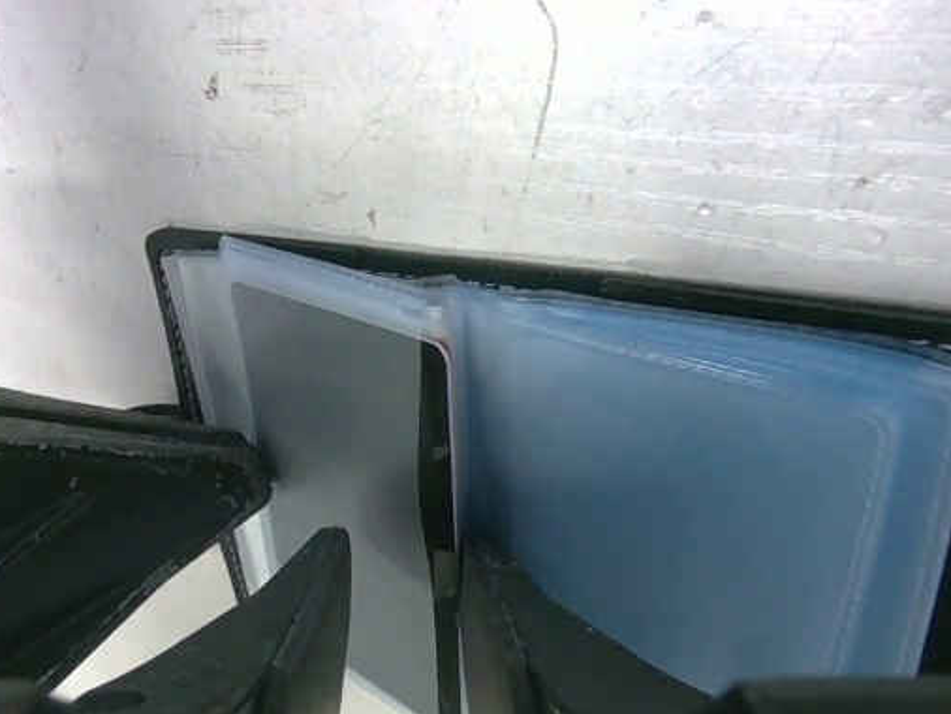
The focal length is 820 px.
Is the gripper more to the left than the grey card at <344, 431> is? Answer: no
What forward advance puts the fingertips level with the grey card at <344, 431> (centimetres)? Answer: 1.9
